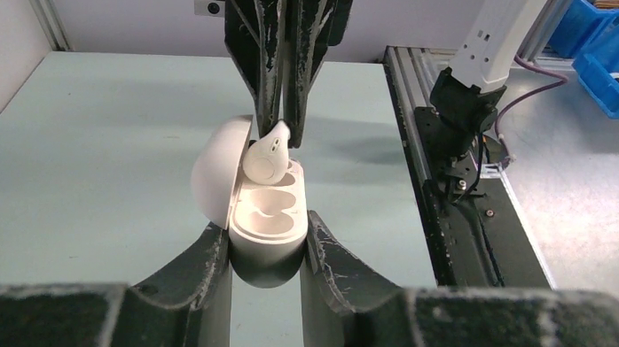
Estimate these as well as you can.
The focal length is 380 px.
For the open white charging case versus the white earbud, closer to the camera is the open white charging case.
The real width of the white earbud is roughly 0.7 inches.
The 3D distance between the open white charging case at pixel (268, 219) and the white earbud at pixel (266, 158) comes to 1.1 inches.
